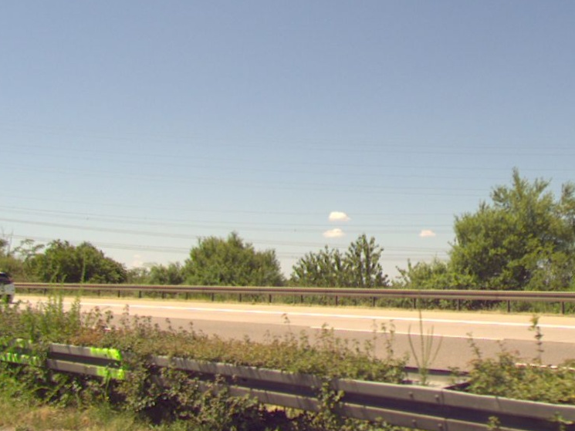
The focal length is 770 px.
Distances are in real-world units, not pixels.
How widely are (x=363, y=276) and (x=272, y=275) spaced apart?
8.83m

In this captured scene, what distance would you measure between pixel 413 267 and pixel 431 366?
832 inches

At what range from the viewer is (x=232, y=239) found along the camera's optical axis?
1770 inches

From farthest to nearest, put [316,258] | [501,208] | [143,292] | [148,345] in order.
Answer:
[143,292], [316,258], [501,208], [148,345]

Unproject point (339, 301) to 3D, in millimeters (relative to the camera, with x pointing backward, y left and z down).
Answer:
(-34133, -2391, 3725)

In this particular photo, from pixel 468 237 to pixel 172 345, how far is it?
25564 mm

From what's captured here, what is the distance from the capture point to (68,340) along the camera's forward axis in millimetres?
8994

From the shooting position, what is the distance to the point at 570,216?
29391 mm

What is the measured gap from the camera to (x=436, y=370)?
38.1 feet

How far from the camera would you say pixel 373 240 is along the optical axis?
110 feet

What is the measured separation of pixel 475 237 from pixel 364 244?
4.99m

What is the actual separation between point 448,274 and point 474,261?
134 cm

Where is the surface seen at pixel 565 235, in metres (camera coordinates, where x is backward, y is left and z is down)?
(-29.17, -10.86, 0.74)

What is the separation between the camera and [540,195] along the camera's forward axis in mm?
29956

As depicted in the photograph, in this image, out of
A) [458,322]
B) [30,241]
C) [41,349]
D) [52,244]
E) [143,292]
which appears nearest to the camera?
[41,349]

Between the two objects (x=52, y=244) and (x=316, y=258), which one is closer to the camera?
(x=316, y=258)

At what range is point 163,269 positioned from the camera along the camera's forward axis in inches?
1804

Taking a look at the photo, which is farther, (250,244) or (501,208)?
(250,244)

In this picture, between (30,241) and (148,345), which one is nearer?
(148,345)

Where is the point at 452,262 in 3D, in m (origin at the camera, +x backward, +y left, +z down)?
(-31.49, -6.93, 1.89)

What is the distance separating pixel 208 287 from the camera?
40.7 meters

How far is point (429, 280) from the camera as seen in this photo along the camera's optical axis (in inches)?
1240

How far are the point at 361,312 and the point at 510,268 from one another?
6.81 m
